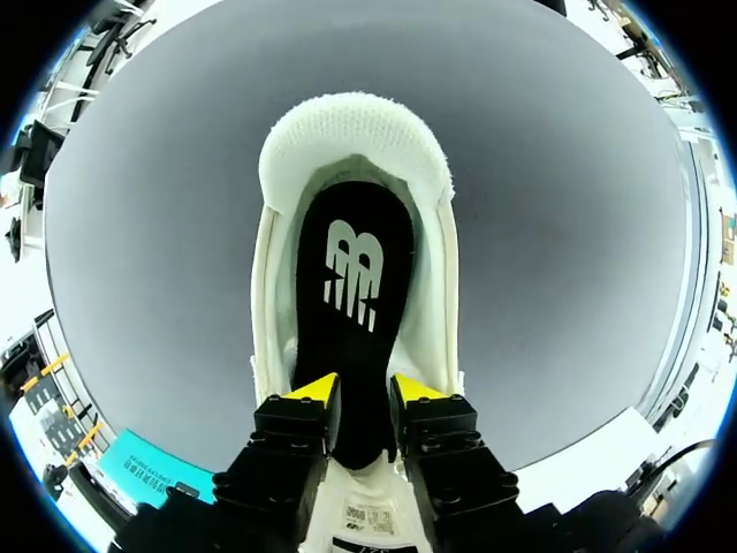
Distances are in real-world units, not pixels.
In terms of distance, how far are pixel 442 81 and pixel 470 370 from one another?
23.6 centimetres

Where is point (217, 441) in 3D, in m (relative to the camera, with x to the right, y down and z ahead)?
(-0.201, 0.214, 0.228)

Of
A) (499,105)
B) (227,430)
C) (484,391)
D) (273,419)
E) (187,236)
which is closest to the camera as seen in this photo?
(273,419)

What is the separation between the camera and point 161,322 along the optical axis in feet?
0.60

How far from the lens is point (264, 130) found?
0.462 ft

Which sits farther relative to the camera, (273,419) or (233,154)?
(233,154)

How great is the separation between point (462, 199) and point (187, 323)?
25.5cm

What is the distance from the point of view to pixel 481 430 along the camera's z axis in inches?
8.18

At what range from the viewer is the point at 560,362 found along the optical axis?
187 millimetres

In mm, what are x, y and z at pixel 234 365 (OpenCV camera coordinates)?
(-121, 76, 191)

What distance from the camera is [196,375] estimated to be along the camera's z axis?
198mm

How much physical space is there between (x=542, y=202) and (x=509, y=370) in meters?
0.15

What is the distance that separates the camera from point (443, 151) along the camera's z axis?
14.4 centimetres

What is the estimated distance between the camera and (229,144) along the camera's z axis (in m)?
0.14

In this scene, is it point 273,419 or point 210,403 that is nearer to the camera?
point 273,419

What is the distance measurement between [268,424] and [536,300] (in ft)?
0.68

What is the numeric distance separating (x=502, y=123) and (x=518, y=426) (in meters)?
0.31

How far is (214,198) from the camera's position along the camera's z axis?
0.15 meters

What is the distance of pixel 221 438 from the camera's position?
0.737 ft

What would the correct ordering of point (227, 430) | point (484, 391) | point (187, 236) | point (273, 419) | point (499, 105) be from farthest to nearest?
1. point (227, 430)
2. point (484, 391)
3. point (187, 236)
4. point (499, 105)
5. point (273, 419)

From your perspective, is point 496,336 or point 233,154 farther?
point 496,336

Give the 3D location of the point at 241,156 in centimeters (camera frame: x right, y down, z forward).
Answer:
(-9.3, -9.4, 14.6)

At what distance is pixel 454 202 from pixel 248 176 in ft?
0.48
